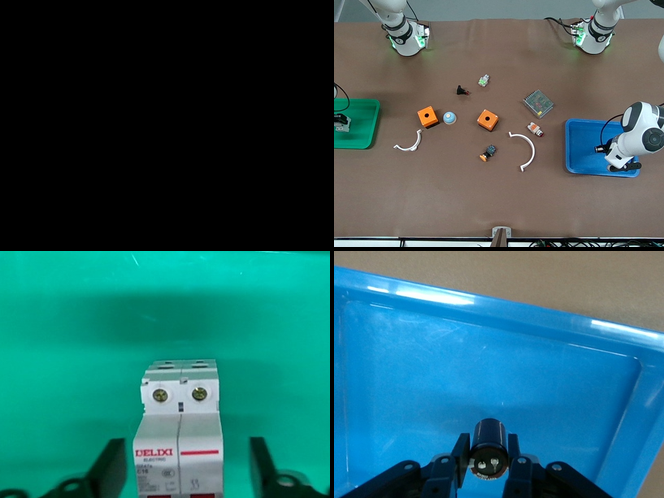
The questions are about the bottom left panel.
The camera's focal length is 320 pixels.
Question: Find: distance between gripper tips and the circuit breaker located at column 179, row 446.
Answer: 42 millimetres.

